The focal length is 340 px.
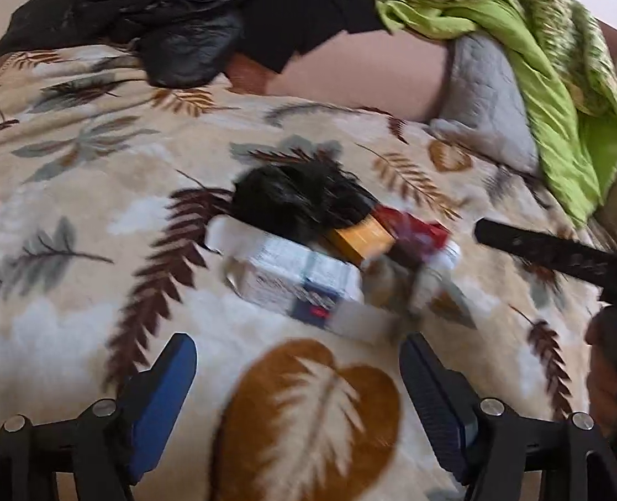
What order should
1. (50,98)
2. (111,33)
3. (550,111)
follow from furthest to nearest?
(550,111) > (111,33) > (50,98)

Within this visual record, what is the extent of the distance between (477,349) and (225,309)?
212mm

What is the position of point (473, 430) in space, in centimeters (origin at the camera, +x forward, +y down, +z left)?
(6.7, 4.3, -4.0)

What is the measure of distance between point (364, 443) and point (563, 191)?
2.226 ft

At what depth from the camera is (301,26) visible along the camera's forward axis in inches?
20.02

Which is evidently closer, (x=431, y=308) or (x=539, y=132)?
(x=431, y=308)

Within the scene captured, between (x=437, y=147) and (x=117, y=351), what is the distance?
0.579 m

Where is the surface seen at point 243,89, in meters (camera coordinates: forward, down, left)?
(0.538, -0.279, 0.111)

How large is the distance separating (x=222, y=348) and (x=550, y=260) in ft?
0.677

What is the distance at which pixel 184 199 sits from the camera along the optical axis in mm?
281

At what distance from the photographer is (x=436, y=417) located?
80mm

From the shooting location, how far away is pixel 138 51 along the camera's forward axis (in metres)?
0.416

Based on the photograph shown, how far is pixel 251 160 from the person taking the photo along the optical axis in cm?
35.8

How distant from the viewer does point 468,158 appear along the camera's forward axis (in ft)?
1.901

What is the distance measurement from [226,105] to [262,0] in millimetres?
227

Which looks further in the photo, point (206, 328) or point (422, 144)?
point (422, 144)

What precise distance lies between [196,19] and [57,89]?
0.752 feet

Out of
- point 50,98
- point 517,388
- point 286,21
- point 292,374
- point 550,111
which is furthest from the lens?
point 550,111

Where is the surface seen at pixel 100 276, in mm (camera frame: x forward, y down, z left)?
(205, 18, 144)

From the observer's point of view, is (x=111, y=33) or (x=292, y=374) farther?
(x=111, y=33)

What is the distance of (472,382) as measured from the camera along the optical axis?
0.768 ft

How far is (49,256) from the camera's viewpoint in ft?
0.645

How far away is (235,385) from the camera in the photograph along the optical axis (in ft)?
0.622
